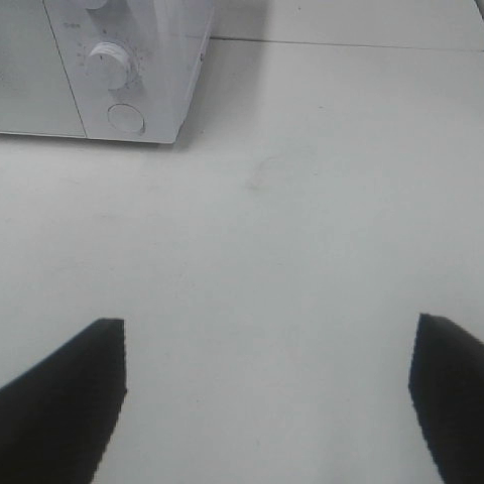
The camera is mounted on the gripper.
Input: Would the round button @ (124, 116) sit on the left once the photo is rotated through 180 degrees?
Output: no
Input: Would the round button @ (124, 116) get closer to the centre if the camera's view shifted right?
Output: no
